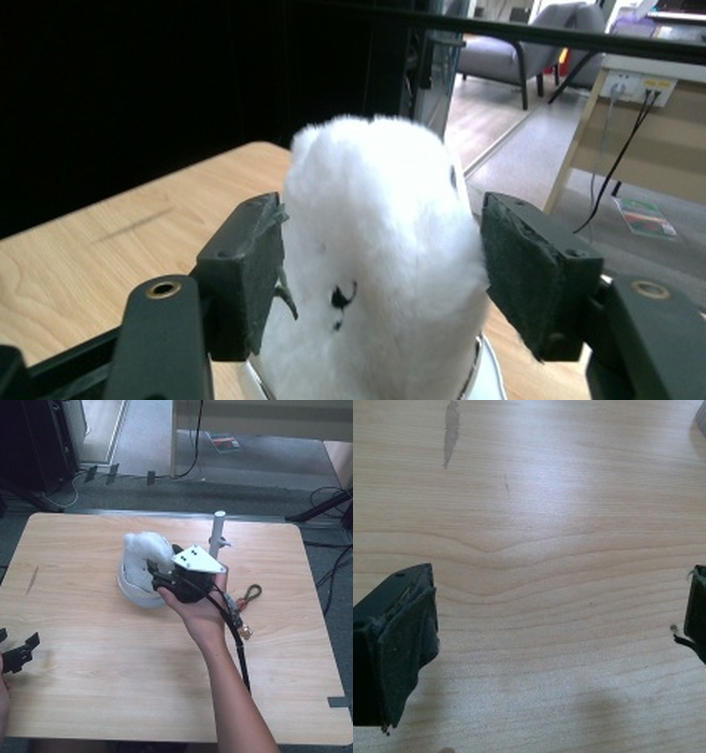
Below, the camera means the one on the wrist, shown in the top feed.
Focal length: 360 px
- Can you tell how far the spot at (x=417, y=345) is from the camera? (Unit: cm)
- 9.5 centimetres
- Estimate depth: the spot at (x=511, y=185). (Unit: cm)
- 181.3 centimetres
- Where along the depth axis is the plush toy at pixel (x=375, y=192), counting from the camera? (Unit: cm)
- 9.7 centimetres
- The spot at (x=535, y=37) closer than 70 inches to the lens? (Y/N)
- Y
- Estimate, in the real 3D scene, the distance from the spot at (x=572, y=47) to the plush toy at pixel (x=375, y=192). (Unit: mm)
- 963 millimetres
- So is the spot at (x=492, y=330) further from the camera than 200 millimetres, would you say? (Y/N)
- Y
